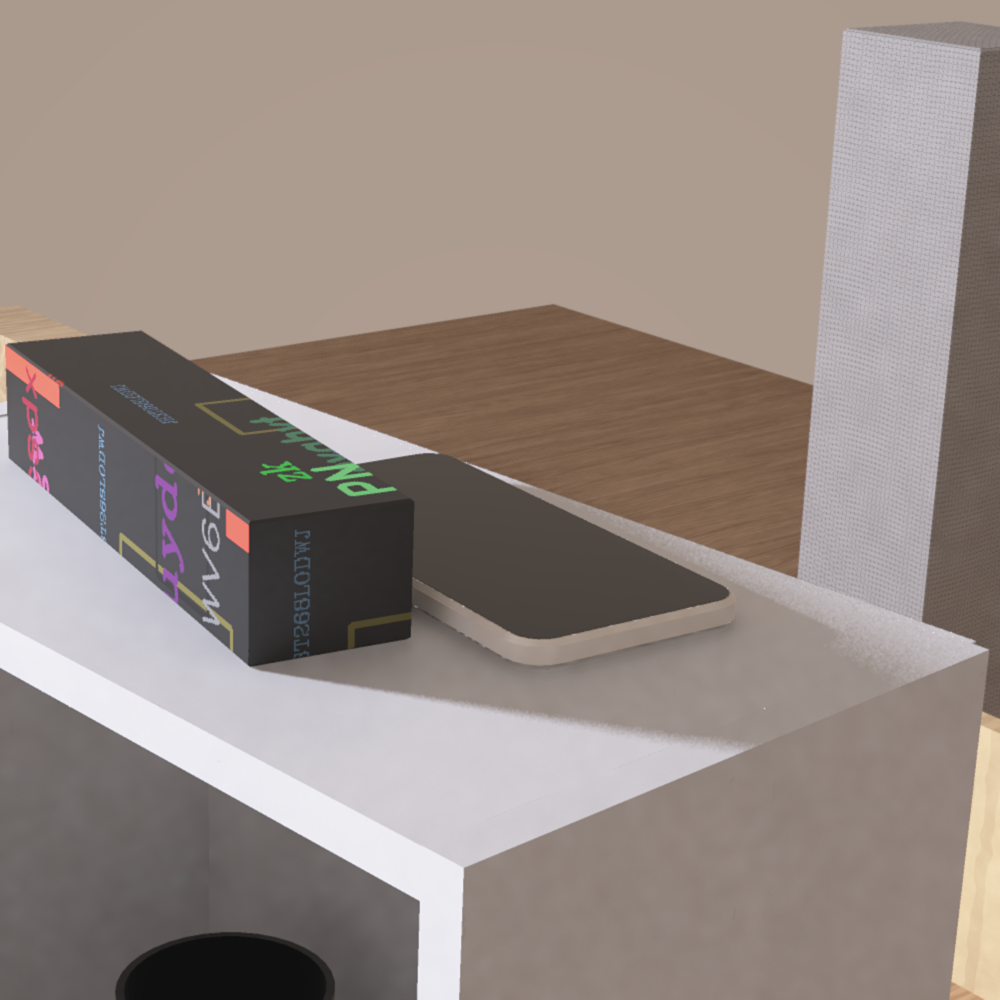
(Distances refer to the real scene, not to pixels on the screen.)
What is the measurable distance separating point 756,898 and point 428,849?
0.111 metres

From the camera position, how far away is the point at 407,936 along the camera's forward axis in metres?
0.819

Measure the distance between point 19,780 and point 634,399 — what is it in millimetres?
5327

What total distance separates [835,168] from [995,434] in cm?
48.6

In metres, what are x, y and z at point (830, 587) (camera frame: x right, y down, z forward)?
(0.540, 0.143, 3.643)

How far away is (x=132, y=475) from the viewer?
2.074 feet

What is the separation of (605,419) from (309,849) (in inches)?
200.27

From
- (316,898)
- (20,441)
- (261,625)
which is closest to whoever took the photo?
(261,625)

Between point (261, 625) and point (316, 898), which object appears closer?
point (261, 625)

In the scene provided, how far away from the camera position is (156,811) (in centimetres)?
87.9

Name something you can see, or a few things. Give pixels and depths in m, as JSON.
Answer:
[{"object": "phone", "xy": [539, 571], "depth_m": 0.628}]

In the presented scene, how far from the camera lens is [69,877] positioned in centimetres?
85.6

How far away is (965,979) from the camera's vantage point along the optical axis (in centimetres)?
161.4

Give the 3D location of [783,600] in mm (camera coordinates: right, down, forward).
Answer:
(81, 29, 636)

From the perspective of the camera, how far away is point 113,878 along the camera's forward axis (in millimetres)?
872

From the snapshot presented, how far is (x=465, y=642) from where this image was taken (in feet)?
1.960

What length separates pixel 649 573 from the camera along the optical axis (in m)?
0.630

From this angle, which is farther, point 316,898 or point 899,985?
point 316,898
